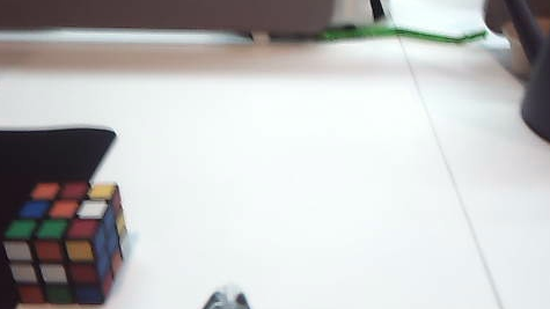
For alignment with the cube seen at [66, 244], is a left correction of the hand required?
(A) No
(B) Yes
B
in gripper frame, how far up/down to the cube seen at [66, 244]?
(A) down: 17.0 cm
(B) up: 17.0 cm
A
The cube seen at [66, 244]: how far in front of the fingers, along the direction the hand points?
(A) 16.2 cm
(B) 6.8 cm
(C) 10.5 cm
A
